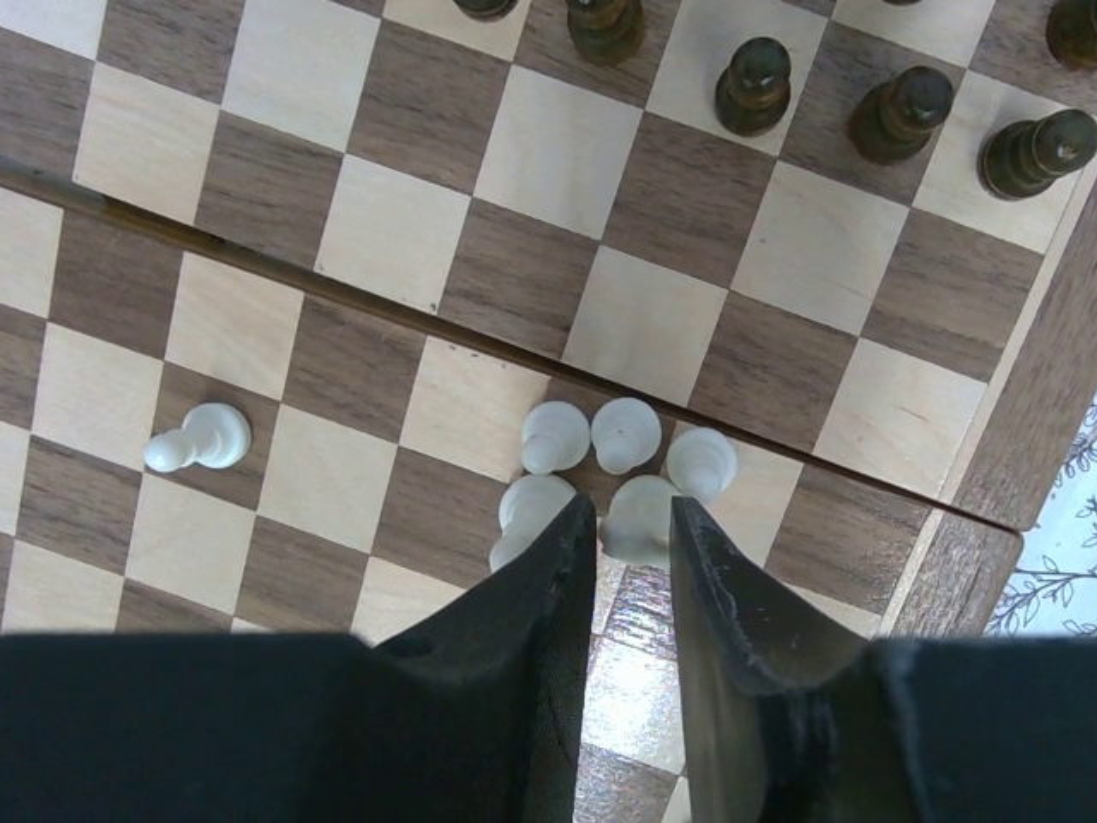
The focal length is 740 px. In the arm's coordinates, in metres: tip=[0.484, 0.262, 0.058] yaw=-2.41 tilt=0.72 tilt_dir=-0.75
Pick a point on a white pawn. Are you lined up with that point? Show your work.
White pawn: pixel (209, 444)
Spot straight below the gripper: (637, 501)
Gap right in the picture ≈ -0.100 m
Gap up in the picture ≈ 0.009 m
Picture right, in the arm's axes = (cos(yaw), sin(yaw)) = (cos(-2.41), sin(-2.41)) = (-0.744, -0.668)
Picture up, in the arm's axes = (-sin(yaw), cos(yaw)) = (0.668, -0.744)
Move = gap right × picture right + gap up × picture up = -0.100 × (-0.744, -0.668) + 0.009 × (0.668, -0.744) = (0.080, 0.060) m
Target = tip + move = (0.484, 0.262) + (0.080, 0.060) = (0.564, 0.322) m
Length of the move = √(0.080² + 0.060²) = 0.100 m
Lined up (within 0.02 m)? 0.100 ≥ 0.02, so no
